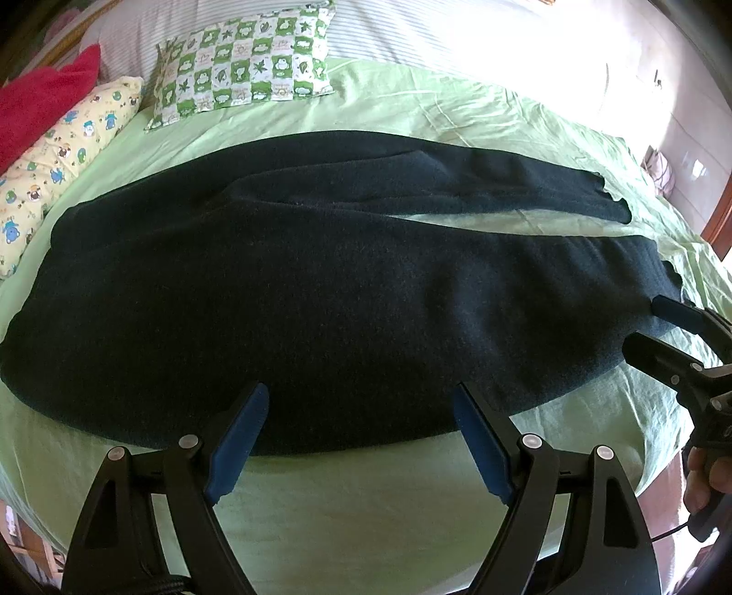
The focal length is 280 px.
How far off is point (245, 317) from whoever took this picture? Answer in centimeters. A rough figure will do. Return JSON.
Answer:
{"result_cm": 13}
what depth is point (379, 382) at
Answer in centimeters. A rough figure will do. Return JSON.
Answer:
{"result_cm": 12}
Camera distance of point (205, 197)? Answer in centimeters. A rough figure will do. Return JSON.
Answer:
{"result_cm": 19}
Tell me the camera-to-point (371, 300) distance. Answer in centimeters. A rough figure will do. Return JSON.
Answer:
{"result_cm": 15}
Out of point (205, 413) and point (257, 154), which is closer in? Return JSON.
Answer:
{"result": "point (205, 413)"}
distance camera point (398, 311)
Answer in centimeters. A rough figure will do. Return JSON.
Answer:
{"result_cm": 14}
